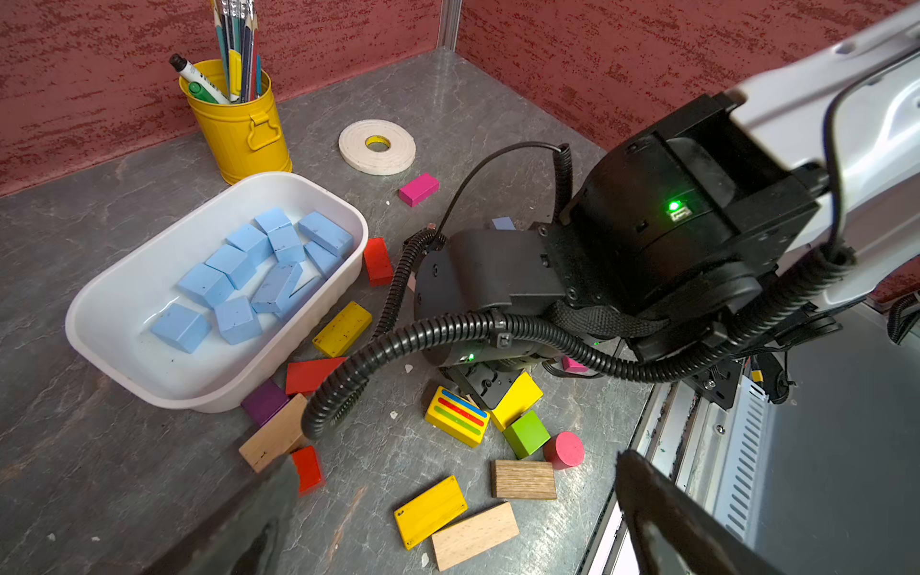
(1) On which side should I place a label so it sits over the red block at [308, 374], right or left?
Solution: left
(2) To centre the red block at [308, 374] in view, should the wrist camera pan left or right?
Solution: left
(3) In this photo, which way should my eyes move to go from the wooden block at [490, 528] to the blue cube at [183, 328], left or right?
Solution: left
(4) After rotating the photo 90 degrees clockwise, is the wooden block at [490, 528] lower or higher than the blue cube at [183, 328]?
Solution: lower
